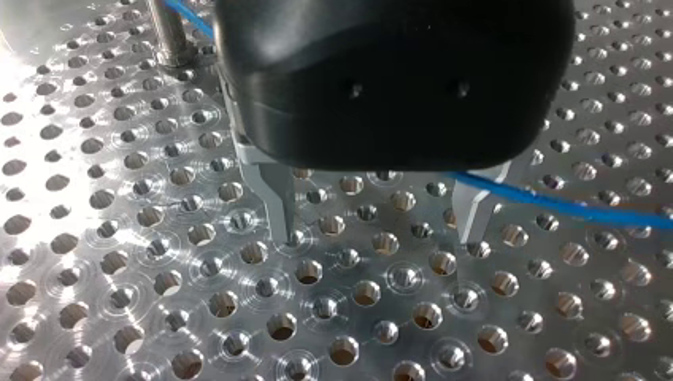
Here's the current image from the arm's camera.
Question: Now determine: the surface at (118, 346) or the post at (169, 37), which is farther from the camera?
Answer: post at (169, 37)

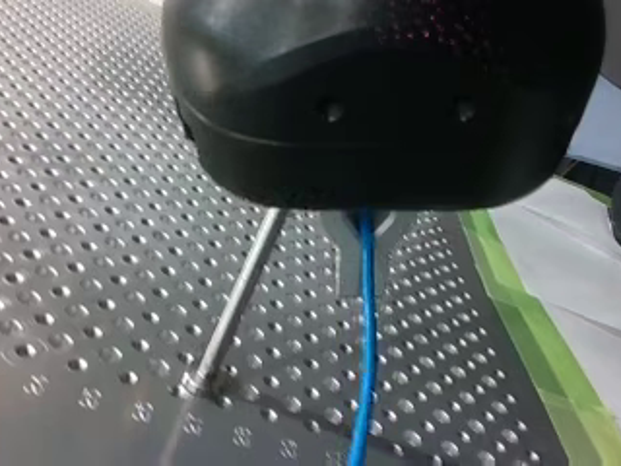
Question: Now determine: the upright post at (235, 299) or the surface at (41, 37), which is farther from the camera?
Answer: surface at (41, 37)

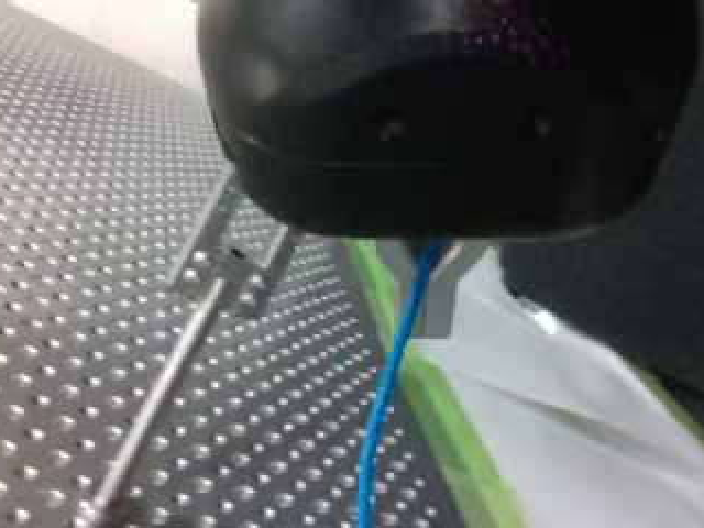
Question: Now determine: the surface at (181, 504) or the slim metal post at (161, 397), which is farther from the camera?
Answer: surface at (181, 504)

